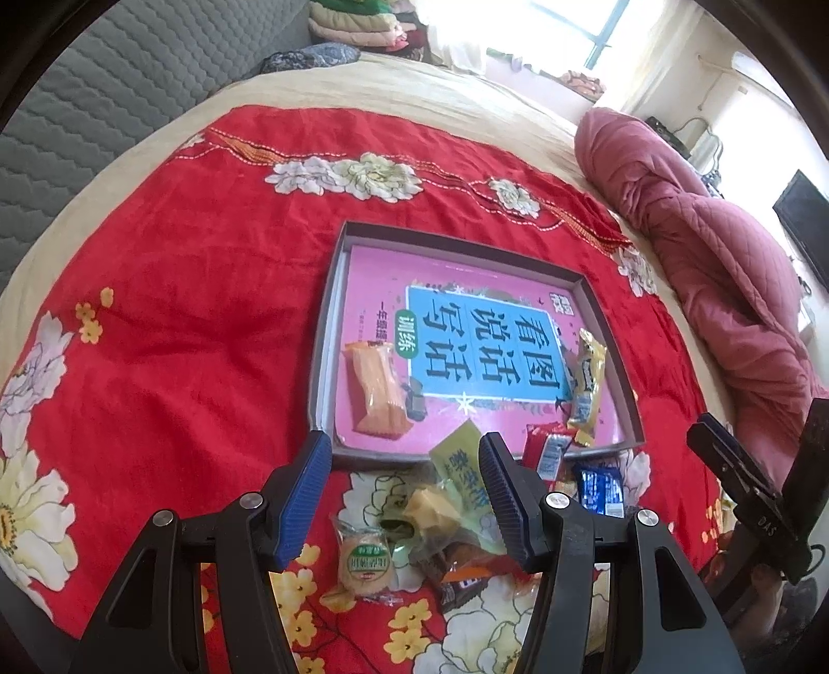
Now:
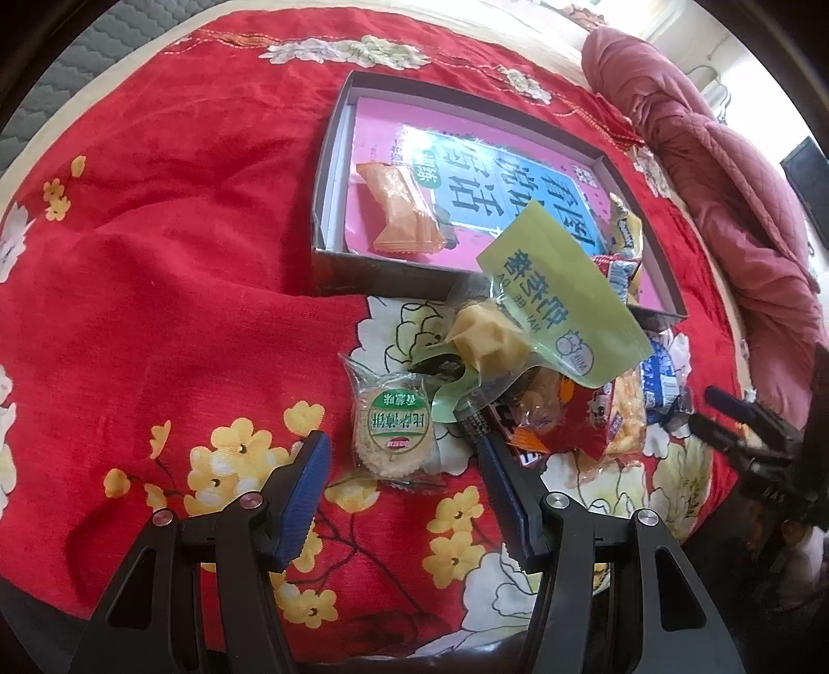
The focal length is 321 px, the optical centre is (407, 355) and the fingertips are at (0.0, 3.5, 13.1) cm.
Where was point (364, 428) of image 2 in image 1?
[345, 566]
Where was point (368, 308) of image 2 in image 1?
[351, 482]
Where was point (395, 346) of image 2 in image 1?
[371, 505]
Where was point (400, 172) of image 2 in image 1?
[380, 357]
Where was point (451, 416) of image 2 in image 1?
[406, 558]
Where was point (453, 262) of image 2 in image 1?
[414, 448]
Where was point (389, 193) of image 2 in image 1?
[369, 383]
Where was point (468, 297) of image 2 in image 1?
[422, 480]
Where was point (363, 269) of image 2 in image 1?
[346, 458]
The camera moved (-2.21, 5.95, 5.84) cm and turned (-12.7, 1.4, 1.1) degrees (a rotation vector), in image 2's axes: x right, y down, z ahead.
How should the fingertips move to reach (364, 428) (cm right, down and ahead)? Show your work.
Same point in image 1: (345, 566)
Lens distortion: too large to triangulate
Depth by eye ≈ 11.9 cm
Right of the camera = (x - centre x) · depth / focal length = (364 - 407) · 11.9 / 321 = -1.6 cm
Down from the camera = (y - centre y) · depth / focal length = (428 - 355) · 11.9 / 321 = 2.7 cm
From the fingertips = (right, down, depth) - fingertips = (-1.6, 2.7, 11.9) - (0.0, 3.5, 13.1) = (-1.6, -0.8, -1.2) cm
Between the fingers? yes
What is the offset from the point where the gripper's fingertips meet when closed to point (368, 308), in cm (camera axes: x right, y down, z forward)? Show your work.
Same point in image 1: (351, 482)
Lens distortion: too large to triangulate
Depth by eye ≈ 14.5 cm
Right of the camera = (x - centre x) · depth / focal length = (368 - 407) · 14.5 / 321 = -1.8 cm
Down from the camera = (y - centre y) · depth / focal length = (308 - 355) · 14.5 / 321 = -2.1 cm
From the fingertips = (right, down, depth) - fingertips = (-1.8, -2.1, 14.5) - (0.0, 3.5, 13.1) = (-1.8, -5.6, 1.4) cm
Between the fingers? no
